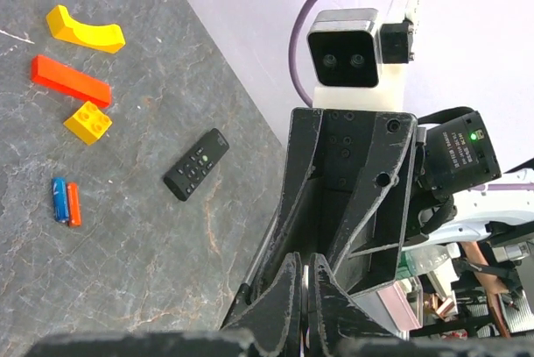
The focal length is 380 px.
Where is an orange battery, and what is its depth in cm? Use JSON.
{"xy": [74, 204], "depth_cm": 35.9}
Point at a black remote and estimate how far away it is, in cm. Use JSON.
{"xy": [196, 164], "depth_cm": 52.0}
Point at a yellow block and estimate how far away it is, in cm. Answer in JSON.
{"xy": [88, 122], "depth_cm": 39.0}
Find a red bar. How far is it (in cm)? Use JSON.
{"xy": [71, 81], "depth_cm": 39.4}
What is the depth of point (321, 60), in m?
0.238
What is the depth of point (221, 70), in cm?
68.0
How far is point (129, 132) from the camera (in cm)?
45.7
